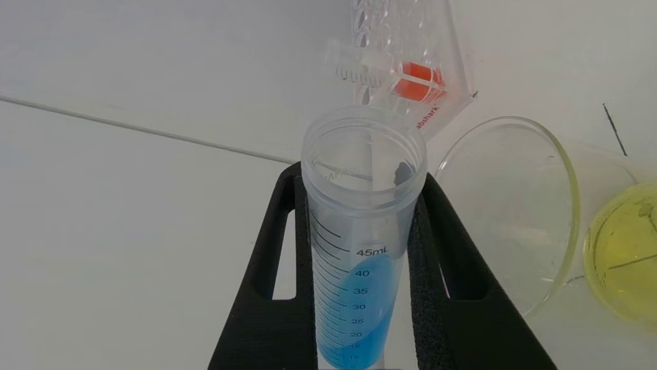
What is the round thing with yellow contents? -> A clear container of yellow liquid
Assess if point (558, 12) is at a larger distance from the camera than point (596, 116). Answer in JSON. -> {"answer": true}
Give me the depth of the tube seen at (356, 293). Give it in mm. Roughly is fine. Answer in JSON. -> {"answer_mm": 125}
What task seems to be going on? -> Handling lab liquids
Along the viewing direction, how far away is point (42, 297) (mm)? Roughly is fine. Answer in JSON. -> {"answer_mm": 320}
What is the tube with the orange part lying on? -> It is lying on a clear plastic rack or tray.
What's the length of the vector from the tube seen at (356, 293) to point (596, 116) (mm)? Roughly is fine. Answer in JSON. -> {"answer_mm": 207}
